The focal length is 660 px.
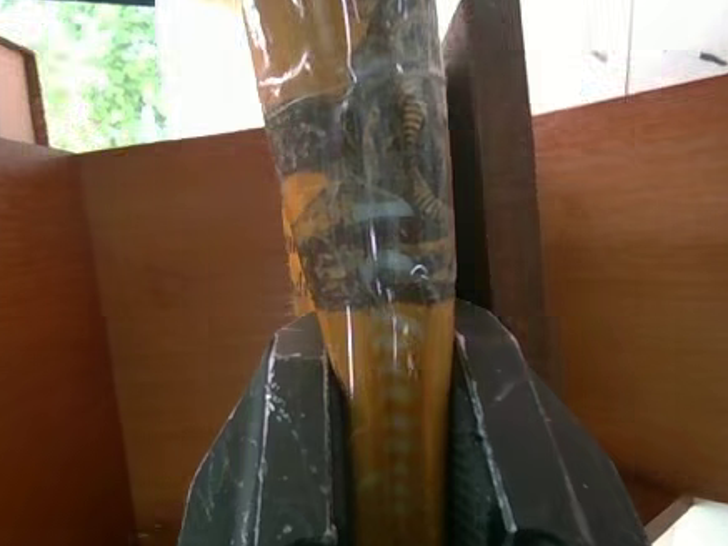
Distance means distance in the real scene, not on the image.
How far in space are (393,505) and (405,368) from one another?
14 millimetres

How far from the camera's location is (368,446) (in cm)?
6.8

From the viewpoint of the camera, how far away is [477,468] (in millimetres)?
64

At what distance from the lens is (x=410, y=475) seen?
68mm

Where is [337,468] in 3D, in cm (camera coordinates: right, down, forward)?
(-0.3, 1.9, 6.3)

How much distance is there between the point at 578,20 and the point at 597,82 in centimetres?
2.6

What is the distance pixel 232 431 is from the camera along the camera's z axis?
2.62 inches

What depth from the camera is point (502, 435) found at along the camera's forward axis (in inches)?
2.55

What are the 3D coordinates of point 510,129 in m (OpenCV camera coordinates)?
(0.021, -0.021, 0.096)

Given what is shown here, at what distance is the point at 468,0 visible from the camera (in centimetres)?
9.5

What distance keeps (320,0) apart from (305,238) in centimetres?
2.5

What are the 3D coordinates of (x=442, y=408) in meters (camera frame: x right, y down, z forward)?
(0.008, 0.014, 0.070)

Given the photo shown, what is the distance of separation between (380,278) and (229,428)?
22mm

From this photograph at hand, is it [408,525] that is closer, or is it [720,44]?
[408,525]

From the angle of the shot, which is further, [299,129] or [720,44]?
[720,44]

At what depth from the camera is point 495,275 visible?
0.097m

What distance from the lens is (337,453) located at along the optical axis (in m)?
0.064

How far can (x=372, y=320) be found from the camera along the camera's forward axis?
0.223 ft

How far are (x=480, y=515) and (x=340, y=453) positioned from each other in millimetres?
14

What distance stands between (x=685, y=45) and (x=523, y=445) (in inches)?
8.85

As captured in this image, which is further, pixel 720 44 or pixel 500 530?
pixel 720 44
